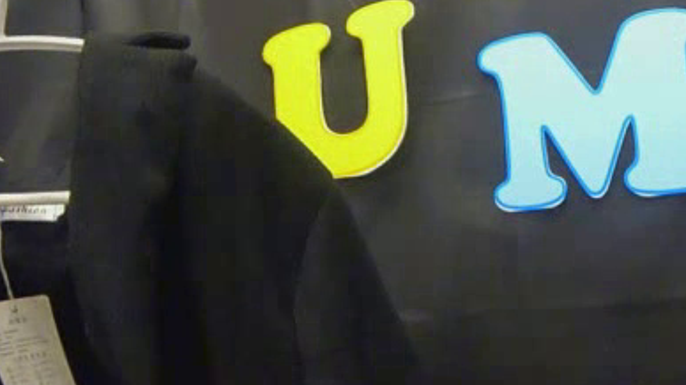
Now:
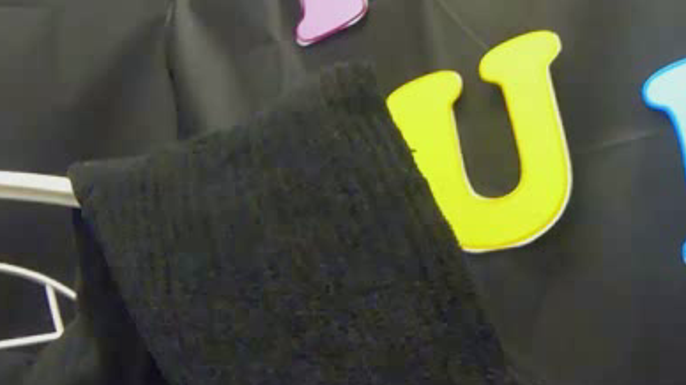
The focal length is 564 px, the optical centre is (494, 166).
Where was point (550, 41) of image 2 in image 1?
[406, 8]
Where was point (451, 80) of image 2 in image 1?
[322, 31]
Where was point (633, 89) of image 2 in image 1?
[470, 55]
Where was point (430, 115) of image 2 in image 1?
[299, 59]
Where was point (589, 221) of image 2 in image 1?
[420, 161]
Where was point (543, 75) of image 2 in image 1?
[396, 35]
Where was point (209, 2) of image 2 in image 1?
out of view
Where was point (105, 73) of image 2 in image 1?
[28, 0]
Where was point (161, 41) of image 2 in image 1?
out of view
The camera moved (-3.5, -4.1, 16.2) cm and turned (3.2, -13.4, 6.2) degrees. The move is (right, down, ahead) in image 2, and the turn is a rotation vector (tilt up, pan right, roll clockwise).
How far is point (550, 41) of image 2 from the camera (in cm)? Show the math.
Same point in image 1: (406, 8)
Lens distortion: too large to triangulate
Depth by eye ≈ 77.2 cm
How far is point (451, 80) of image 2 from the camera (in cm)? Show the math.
Same point in image 1: (322, 31)
Lens distortion: too large to triangulate
Depth by eye ≈ 83.6 cm
